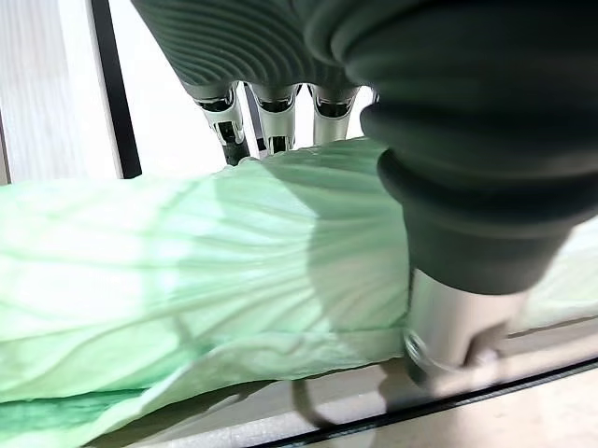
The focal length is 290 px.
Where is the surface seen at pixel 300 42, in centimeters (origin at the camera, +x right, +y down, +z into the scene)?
(-0.1, -4.4, 6.5)

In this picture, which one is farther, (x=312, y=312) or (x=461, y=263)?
(x=312, y=312)

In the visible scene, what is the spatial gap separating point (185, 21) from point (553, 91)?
0.227 feet

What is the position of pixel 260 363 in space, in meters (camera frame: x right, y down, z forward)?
(-0.015, 0.040, 0.097)

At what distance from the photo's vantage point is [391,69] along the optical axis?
5.1cm

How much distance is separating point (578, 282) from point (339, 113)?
0.314 feet

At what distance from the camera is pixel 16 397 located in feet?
0.317

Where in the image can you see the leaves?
(187, 252)

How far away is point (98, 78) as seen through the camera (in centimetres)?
17.6

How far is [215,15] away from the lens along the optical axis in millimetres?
60

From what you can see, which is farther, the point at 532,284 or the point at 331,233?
the point at 331,233

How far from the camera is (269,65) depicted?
0.075 meters

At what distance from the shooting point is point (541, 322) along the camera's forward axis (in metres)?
0.093

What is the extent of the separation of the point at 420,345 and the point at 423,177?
0.169 ft

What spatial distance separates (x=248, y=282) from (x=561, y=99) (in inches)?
3.17

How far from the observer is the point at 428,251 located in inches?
2.75

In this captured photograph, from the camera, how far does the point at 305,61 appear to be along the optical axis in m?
0.072
